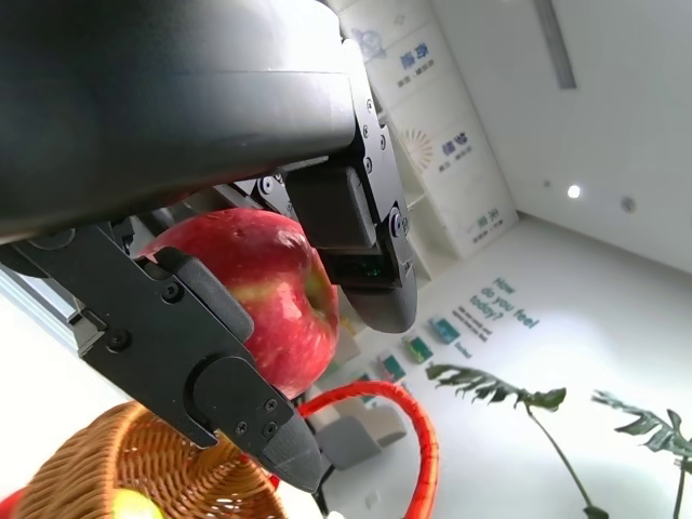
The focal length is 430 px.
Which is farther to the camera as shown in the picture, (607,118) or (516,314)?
(516,314)

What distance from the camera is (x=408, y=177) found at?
3.898 meters

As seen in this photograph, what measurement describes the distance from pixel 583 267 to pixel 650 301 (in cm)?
57.7

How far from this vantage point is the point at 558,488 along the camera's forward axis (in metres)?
2.266

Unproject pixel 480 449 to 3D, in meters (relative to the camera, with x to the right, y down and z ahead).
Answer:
(0.804, 1.187, 2.662)

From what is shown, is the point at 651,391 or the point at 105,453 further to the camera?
the point at 651,391

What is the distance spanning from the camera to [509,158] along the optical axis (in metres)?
3.682

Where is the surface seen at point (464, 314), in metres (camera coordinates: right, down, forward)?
(0.943, 0.458, 3.595)

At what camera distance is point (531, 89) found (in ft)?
9.533

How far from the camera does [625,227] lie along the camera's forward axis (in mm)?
2949

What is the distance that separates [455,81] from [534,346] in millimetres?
2206

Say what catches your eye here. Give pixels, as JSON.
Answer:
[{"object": "apple", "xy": [265, 292]}]

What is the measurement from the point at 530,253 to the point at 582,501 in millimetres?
2038

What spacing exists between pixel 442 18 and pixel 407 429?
309.2 cm

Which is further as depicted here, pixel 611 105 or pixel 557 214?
pixel 557 214

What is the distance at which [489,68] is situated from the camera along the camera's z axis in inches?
124.76

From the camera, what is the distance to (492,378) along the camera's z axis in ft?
6.196

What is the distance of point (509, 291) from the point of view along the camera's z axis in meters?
3.507
